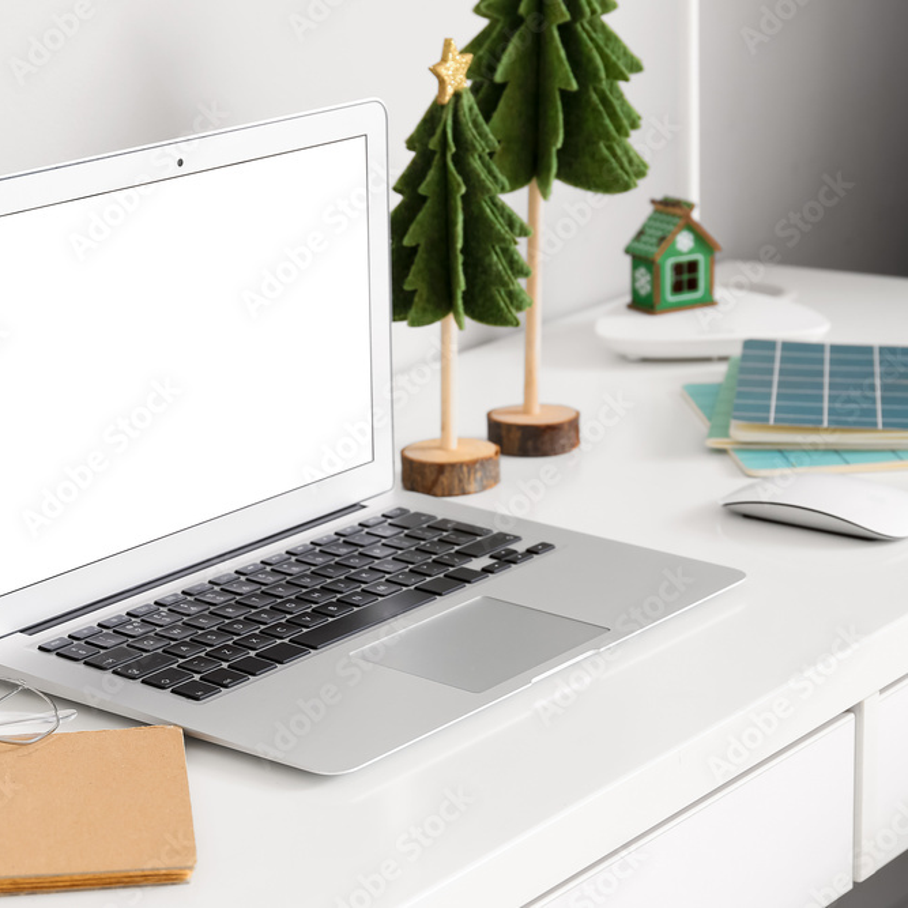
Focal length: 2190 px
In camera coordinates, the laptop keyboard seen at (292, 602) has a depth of 1084 millimetres.
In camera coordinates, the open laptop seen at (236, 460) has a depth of 1142 millimetres.
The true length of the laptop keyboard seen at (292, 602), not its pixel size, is 256 millimetres.
